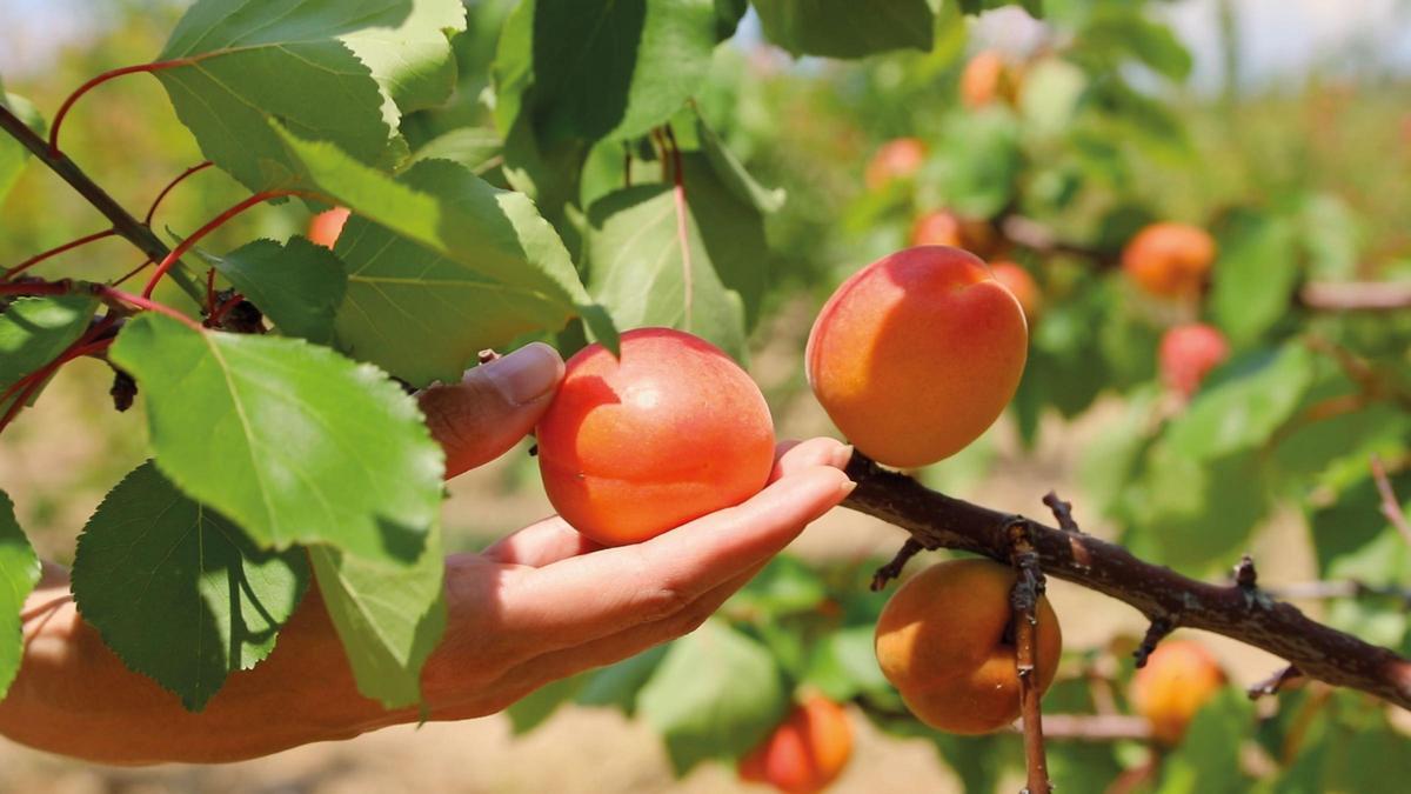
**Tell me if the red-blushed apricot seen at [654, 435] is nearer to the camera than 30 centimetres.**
no

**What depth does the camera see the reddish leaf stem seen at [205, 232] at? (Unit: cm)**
36.7 centimetres

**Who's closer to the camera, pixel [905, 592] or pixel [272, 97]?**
pixel [272, 97]

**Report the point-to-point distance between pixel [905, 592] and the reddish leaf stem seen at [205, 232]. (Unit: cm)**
18.2 centimetres

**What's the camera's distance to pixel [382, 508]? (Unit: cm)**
32.0 centimetres

